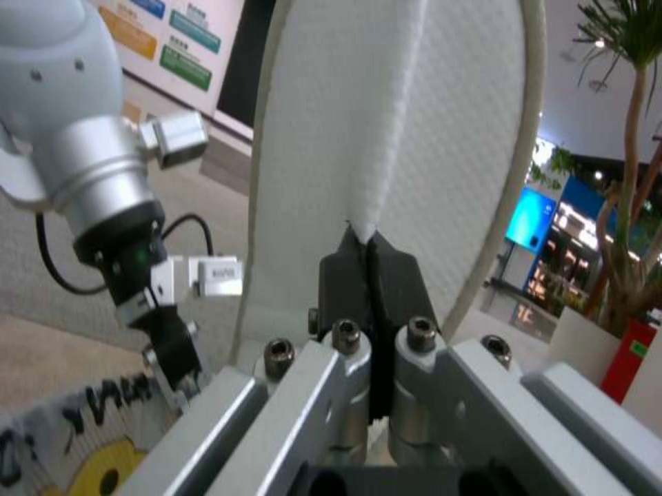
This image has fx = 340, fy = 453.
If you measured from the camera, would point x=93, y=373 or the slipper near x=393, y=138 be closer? the slipper near x=393, y=138
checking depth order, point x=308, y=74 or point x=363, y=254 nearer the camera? point x=363, y=254
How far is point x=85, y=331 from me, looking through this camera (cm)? 80.6cm
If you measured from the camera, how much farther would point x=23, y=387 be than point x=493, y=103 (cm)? 47.5cm
